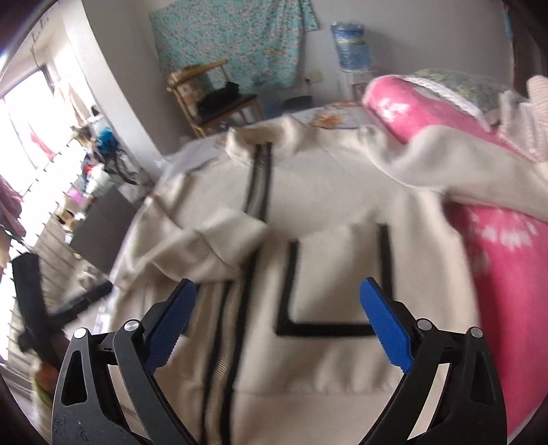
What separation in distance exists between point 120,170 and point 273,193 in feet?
6.558

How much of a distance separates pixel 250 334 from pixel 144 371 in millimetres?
172

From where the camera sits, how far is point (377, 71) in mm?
1247

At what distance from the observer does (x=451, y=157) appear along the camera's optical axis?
0.224 metres

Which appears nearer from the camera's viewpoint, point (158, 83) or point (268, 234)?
point (268, 234)

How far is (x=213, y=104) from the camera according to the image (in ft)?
3.577

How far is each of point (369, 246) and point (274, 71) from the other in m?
1.727

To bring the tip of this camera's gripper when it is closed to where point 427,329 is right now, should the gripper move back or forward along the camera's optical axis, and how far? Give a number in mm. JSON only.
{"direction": "back", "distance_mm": 72}

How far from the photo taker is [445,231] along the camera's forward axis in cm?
16.9

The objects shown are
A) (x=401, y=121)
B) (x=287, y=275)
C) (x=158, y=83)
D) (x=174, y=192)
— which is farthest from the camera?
(x=158, y=83)

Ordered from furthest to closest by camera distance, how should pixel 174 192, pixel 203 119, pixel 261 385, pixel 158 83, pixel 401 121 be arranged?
pixel 158 83 > pixel 203 119 > pixel 174 192 > pixel 401 121 > pixel 261 385

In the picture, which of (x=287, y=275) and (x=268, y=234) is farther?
(x=268, y=234)

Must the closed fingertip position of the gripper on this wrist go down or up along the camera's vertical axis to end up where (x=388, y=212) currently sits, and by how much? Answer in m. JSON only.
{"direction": "up", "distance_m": 0.051}

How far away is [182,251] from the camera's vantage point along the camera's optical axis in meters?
0.262

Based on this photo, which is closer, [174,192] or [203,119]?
[174,192]

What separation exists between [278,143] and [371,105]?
311mm

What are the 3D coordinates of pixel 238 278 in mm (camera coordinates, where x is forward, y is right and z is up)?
(249, -50, -66)

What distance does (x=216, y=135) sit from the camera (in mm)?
610

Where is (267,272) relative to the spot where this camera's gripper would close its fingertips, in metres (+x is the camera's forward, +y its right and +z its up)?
(0.107, -0.015, -0.019)

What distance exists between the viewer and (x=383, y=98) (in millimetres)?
423

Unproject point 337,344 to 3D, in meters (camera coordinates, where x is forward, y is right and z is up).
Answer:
(0.166, 0.053, -0.111)

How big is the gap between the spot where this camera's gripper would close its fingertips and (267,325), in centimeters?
9.3

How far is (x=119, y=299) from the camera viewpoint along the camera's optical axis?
10.83 inches

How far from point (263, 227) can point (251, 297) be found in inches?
3.56

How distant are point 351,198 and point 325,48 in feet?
5.478

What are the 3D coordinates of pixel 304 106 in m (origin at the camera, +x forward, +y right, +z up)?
(1.306, 0.171, 0.829)

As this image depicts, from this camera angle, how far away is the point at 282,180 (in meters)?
0.351
